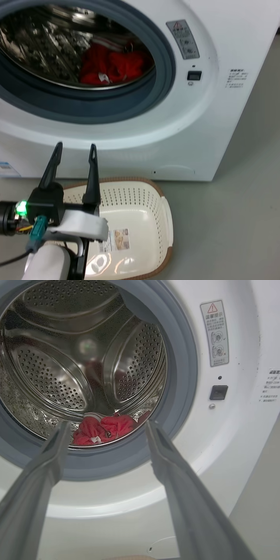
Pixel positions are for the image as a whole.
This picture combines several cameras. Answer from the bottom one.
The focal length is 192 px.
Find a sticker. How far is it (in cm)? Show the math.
Pixel: (215, 333)
Opposite edges: (210, 302), (222, 365)
Size in the image = √((222 - 210)² + (365 - 302)²) = 64 px
Physical size ≈ 8.2 cm
Distance = focal length · physical size / size in the image = 192 · 8.2 / 64 = 24.6 cm
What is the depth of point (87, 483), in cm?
36.0
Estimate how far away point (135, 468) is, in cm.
34.8
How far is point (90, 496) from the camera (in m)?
0.374
